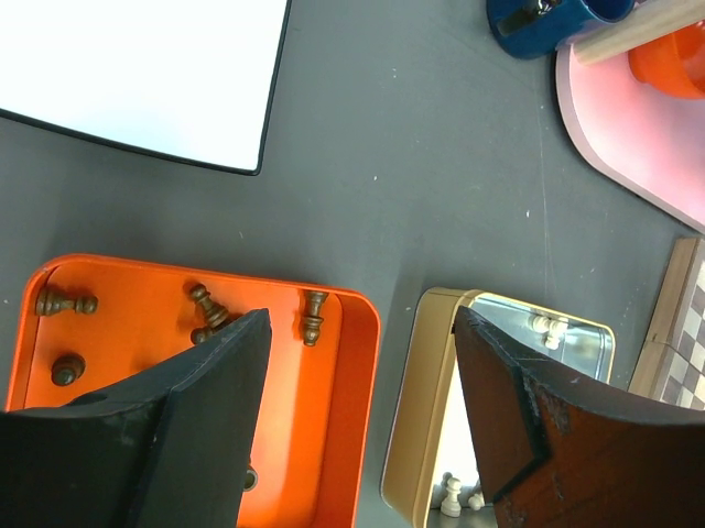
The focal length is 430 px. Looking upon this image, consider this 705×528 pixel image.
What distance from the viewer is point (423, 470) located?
299mm

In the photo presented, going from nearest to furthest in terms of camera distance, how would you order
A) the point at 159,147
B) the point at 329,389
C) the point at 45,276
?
the point at 45,276 → the point at 159,147 → the point at 329,389

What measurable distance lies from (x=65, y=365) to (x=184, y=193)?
0.384 feet

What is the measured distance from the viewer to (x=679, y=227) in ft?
1.745

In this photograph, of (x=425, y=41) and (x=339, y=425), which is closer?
(x=339, y=425)

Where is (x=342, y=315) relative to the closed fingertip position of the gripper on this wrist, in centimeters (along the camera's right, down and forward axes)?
(-1.3, 1.8, 16.7)

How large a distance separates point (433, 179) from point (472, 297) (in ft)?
0.355

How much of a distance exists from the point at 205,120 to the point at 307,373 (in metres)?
0.180

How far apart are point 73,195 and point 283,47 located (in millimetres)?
158

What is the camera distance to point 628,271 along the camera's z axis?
19.12 inches

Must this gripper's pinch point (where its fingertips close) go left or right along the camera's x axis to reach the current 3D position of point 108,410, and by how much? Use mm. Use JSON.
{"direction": "left", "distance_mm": 38}

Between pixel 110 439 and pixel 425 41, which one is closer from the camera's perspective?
pixel 110 439

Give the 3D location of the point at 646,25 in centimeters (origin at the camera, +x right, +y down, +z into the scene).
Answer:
(23.0, -19.1, 34.0)

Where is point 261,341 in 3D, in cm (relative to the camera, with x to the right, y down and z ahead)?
(-3.1, 2.4, 13.7)

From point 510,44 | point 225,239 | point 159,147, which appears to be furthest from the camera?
point 510,44

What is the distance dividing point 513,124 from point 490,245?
11.7 centimetres

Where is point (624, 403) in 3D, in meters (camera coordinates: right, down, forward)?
(0.043, 0.022, 0.069)

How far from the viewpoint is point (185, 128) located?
0.249m

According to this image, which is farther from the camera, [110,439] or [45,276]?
[45,276]

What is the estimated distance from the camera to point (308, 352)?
30.5 centimetres

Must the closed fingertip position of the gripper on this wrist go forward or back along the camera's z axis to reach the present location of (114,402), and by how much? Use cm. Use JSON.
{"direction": "back", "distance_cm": 7.8}

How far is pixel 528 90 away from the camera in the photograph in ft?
1.334

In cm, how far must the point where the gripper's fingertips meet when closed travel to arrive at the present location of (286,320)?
15.7

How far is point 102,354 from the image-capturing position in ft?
0.807

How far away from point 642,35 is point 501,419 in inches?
15.40

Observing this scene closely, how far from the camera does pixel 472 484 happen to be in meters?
0.377

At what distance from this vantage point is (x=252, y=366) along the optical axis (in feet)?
0.413
